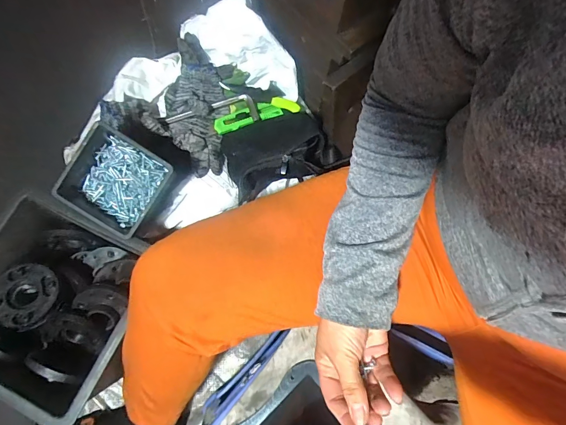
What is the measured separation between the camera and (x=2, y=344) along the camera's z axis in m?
0.503

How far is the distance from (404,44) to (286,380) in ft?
1.342

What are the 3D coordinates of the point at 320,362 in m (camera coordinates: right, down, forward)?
(0.038, 0.151, 0.352)

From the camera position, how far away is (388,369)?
336mm

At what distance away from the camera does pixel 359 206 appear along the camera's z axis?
1.126 feet

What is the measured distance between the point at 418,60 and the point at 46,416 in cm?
58.9

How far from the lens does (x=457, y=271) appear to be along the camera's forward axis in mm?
337

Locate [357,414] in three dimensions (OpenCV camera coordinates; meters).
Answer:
(0.066, 0.180, 0.310)

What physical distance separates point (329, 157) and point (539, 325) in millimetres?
413

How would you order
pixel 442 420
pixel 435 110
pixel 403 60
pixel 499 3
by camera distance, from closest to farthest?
pixel 499 3, pixel 403 60, pixel 435 110, pixel 442 420

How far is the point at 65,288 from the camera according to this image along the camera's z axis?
573mm

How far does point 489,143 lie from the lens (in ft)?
0.606

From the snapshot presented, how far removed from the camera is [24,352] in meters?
0.513

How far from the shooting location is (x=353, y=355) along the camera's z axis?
32.3 centimetres

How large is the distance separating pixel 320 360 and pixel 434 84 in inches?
10.75

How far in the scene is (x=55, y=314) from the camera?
541 millimetres

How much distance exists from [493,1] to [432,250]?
0.287 metres

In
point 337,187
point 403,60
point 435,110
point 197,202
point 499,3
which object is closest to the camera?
point 499,3

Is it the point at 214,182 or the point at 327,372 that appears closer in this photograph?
the point at 327,372

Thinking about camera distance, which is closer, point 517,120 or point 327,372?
point 517,120

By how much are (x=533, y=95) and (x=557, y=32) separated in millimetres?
26

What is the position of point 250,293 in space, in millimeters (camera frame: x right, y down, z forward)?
(-35, 85, 367)

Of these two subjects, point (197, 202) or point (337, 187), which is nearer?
point (337, 187)
